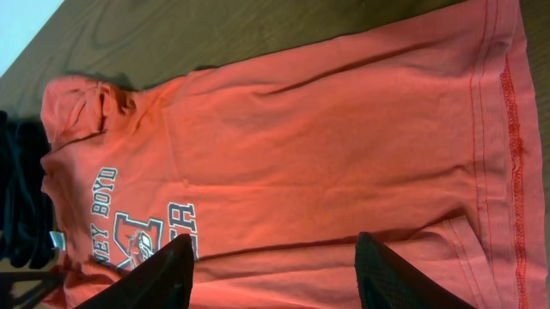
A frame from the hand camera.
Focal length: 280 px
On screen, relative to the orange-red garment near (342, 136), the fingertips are lower.
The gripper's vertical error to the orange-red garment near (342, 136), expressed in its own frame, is 1.1 inches down.
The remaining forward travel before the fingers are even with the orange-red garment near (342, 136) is 7.2 inches.
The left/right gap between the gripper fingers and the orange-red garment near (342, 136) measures 2.6 inches to the right.
